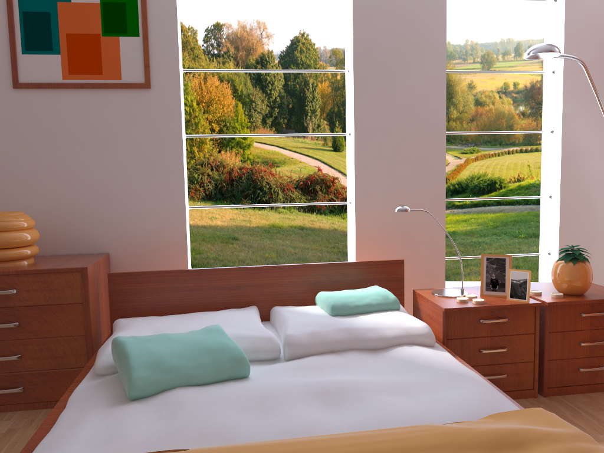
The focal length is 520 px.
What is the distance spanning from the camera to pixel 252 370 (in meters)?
1.86

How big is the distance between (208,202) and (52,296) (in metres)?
2.54

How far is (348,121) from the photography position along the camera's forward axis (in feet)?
9.46

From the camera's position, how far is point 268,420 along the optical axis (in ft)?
4.86

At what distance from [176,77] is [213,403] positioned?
67.0 inches

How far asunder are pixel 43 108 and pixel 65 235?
0.63 meters

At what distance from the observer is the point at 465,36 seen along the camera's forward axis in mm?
4696

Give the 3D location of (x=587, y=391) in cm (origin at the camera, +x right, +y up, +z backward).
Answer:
(127, -73, -232)

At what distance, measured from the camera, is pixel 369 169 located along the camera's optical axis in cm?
281

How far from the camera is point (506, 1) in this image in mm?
4614

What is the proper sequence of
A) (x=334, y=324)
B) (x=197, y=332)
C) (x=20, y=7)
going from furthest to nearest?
(x=20, y=7) > (x=334, y=324) > (x=197, y=332)

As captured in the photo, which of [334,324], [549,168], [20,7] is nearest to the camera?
[334,324]

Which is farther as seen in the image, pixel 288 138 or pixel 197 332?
pixel 288 138

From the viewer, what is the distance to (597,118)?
2.96 m

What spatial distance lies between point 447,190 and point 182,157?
293cm

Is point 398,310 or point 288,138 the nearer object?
point 398,310

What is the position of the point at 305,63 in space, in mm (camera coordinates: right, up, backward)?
(30, 1485, -4762)

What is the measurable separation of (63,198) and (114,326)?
2.51ft

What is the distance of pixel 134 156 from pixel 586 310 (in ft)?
7.34

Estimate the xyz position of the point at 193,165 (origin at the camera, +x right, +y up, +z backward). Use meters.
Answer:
(-0.97, 0.54, -4.67)

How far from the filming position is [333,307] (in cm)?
220

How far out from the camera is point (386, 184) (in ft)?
9.28

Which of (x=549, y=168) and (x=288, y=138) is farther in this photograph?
(x=288, y=138)
